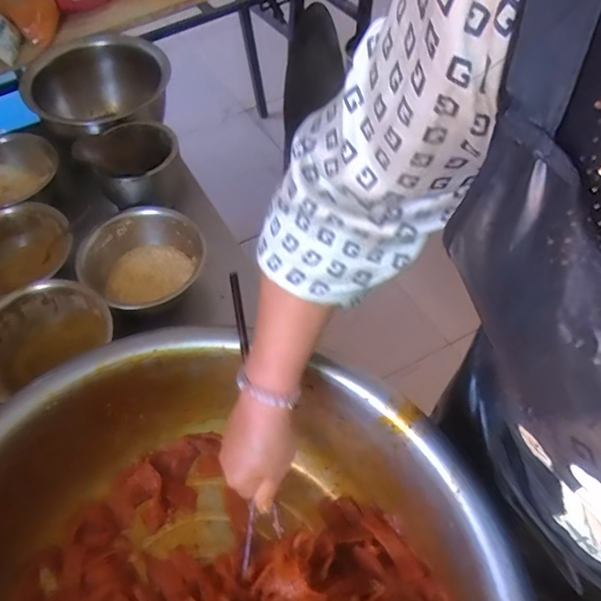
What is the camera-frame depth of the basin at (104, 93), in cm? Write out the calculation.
Edges: (21, 97), (171, 68)
Actual size parallel to the image plane ≈ 29.5 cm
Size in the image = sqrt((171 - 21)^2 + (97 - 68)^2) = 153 px
Focal length ≈ 520 px
Depth = focal length * actual size / size in the image = 520 * 29.5 / 153 = 100.3 cm
